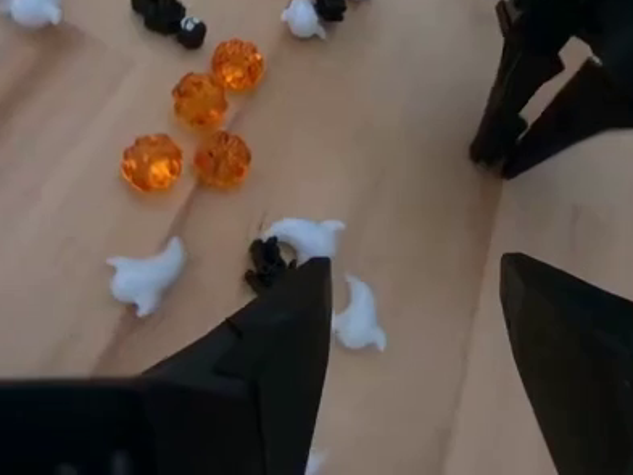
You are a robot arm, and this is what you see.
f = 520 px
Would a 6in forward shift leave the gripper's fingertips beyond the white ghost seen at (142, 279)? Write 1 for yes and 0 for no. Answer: 1
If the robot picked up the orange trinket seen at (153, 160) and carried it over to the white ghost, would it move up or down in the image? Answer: Down
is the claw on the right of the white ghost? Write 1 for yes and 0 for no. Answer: 1
